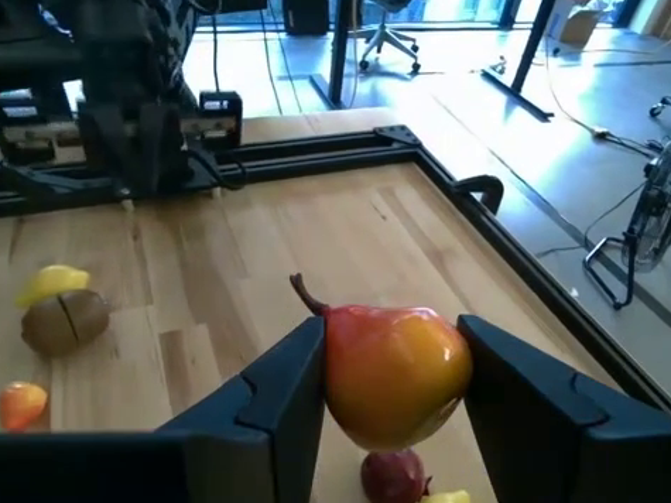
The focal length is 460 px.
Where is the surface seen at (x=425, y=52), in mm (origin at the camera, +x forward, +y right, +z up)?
(3691, 741, 1620)

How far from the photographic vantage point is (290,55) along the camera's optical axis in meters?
3.273

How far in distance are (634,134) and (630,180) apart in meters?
0.651

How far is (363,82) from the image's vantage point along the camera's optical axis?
123.39 inches

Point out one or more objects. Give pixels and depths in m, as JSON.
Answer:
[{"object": "red-orange pear-shaped fruit", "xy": [387, 369], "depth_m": 0.085}]

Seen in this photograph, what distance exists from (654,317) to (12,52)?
6.914 feet

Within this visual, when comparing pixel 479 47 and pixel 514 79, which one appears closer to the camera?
pixel 514 79

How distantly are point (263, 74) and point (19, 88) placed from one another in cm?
243.0

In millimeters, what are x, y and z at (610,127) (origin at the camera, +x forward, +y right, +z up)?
(2977, 1856, 833)

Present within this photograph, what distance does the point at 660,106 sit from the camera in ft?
10.480

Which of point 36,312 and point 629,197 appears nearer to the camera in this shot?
point 36,312

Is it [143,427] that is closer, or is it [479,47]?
[143,427]

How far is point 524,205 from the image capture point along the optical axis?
2219 millimetres

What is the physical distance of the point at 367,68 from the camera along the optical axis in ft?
10.952

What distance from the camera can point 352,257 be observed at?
54.5 cm

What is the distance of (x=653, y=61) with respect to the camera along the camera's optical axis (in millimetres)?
4192

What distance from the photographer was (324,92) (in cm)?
288.2

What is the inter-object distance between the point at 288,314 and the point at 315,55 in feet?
10.561
